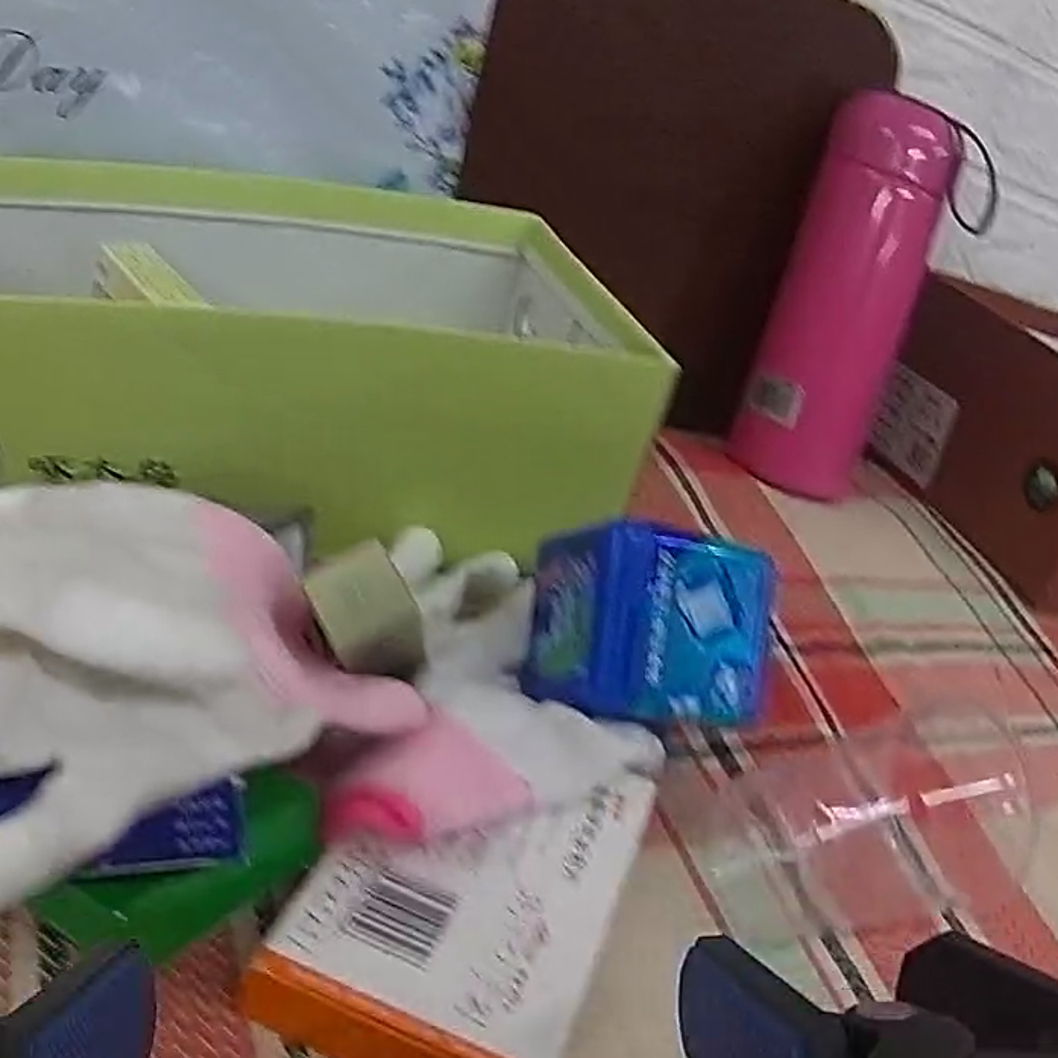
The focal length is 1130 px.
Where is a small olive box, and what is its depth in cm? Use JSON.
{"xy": [365, 612], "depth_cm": 27.9}
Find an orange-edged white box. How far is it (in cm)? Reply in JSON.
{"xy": [463, 961], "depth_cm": 24.0}
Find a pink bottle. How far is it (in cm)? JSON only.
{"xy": [850, 293], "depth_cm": 47.2}
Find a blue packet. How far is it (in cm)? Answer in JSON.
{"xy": [653, 627], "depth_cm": 31.0}
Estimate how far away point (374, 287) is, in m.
0.476
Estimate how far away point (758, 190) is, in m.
0.496
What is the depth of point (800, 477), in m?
0.507
